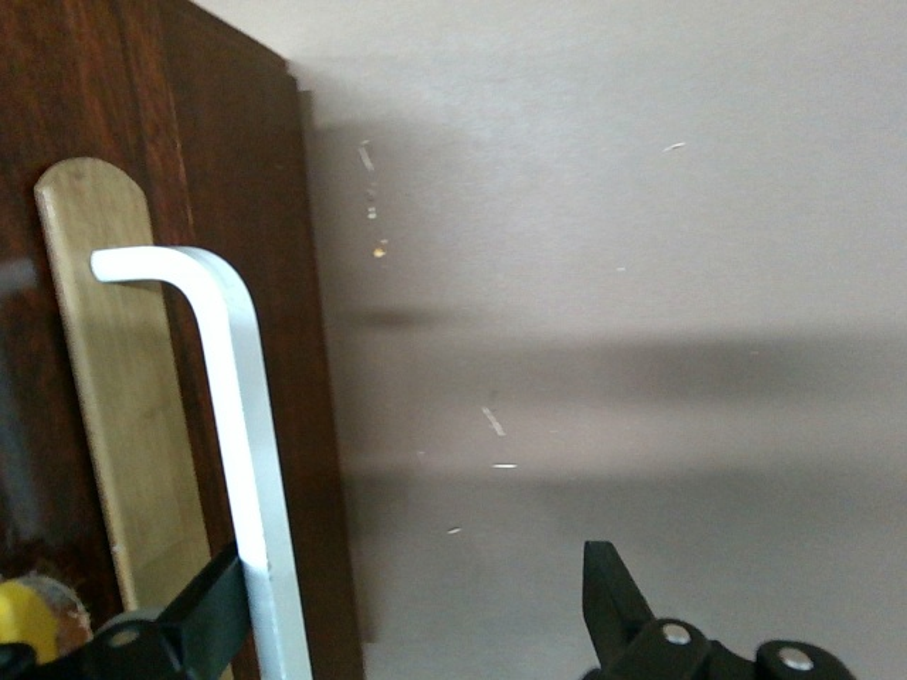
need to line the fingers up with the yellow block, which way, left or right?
Pretty sure it's left.
